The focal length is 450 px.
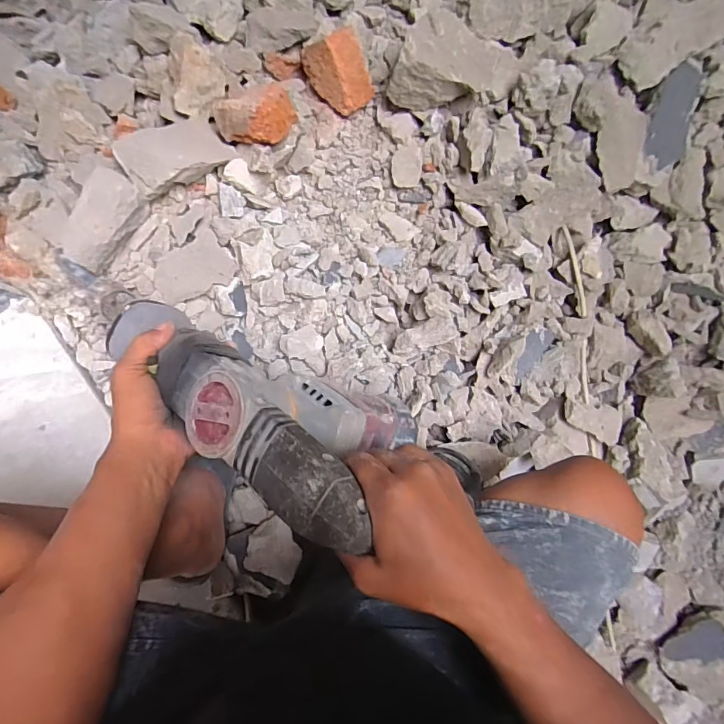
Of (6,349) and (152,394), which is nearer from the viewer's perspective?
(152,394)

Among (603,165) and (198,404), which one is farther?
(603,165)

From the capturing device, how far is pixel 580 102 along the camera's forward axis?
67.6 centimetres

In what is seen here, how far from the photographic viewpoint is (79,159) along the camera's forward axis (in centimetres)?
67.7

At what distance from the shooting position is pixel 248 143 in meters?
0.642

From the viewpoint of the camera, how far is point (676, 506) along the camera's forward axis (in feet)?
2.451

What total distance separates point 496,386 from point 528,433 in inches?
3.36

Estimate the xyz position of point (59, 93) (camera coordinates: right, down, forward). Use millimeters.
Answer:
(-429, -380, 665)

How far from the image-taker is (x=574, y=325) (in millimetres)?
659

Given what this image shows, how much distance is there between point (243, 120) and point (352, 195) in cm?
18.0

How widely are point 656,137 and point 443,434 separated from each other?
605mm

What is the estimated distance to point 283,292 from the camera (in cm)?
65.7

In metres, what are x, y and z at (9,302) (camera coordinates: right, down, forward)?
(-0.463, -0.077, 0.606)

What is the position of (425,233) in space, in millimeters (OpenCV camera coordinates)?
(100, -198, 700)

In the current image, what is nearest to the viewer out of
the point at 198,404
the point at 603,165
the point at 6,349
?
the point at 198,404

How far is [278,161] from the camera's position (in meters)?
0.669

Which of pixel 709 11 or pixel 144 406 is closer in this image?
pixel 144 406

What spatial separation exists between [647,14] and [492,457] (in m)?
0.759

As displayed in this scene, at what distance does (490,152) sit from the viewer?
0.668m

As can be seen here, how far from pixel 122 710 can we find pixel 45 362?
457mm

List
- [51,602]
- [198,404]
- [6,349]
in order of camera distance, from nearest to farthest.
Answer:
[51,602] < [198,404] < [6,349]

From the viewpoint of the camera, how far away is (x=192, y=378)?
0.393 meters

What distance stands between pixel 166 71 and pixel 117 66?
12.5 centimetres
